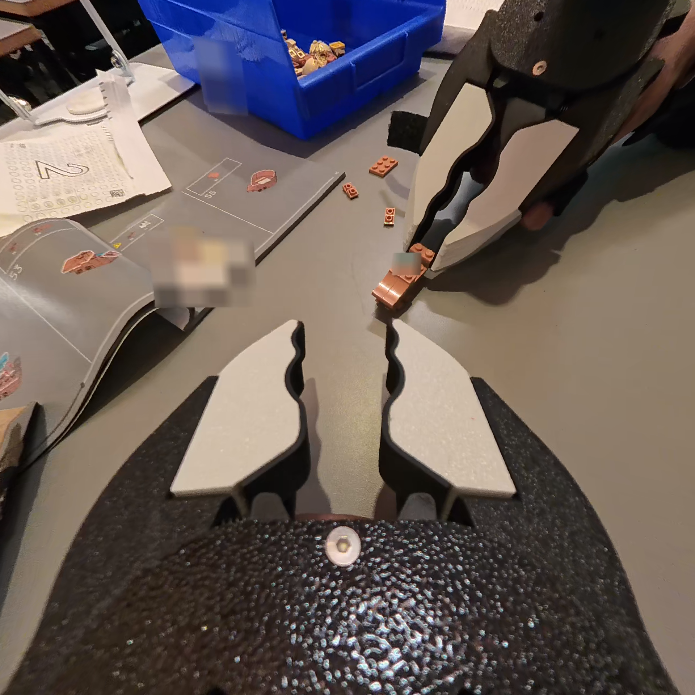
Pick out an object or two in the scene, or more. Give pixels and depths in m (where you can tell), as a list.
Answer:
- assembly (398, 282)
- white printed sheet (67, 176): 0.284 m
- open instruction booklet (244, 203): 0.257 m
- blue bin (338, 94): 0.272 m

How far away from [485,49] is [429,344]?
0.171 metres

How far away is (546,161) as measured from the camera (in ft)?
0.485

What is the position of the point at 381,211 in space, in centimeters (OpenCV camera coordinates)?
(2.8, -11.3, 24.2)

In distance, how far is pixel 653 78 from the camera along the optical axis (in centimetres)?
12.9

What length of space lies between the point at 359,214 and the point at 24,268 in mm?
231

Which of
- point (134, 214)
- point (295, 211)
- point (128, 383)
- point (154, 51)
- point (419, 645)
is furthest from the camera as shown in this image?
point (154, 51)

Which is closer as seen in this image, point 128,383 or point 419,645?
point 419,645

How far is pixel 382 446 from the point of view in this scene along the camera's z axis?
0.074 m

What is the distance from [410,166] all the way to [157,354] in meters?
0.260

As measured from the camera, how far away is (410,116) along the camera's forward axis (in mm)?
218

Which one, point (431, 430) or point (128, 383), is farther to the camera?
point (128, 383)

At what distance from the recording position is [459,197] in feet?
0.793

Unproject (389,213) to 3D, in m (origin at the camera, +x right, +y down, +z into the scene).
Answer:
(0.034, -0.108, 0.233)

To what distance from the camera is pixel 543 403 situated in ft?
0.524

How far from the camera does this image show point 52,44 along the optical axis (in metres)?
1.218

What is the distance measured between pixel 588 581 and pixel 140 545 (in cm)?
7.7

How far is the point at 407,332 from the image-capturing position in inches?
4.54
